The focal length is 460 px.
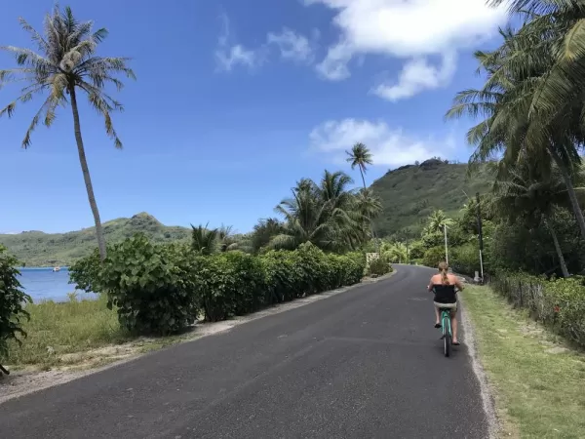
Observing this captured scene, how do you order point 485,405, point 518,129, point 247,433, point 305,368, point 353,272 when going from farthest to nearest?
point 353,272
point 518,129
point 305,368
point 485,405
point 247,433

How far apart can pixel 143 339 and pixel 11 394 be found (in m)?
4.32

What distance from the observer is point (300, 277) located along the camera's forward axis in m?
21.8

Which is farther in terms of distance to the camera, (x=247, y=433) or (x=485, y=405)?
(x=485, y=405)

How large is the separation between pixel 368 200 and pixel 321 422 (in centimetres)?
5897

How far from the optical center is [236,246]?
1741 inches

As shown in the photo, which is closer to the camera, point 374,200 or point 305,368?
point 305,368

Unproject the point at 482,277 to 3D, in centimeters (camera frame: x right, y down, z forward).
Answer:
(1468, 449, 3566)

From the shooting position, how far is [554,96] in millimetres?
10578

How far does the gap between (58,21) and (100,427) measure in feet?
77.7

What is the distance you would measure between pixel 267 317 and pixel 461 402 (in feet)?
30.1

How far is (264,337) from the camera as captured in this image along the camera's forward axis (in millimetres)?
10703

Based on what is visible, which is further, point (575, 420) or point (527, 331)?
point (527, 331)

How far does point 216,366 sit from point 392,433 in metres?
3.76

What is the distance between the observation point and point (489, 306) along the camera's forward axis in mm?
19188

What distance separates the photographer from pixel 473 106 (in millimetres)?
20969

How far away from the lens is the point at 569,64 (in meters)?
10.5

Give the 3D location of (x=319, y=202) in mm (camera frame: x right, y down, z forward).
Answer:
(2139, -1361, 36750)

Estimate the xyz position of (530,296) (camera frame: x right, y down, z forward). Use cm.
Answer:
(771, 247, 1489)

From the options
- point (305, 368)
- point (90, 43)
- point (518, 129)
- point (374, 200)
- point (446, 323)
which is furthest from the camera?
point (374, 200)

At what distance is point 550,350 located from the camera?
973 cm

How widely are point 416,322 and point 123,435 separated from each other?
10.3m

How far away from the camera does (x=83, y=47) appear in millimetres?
22453
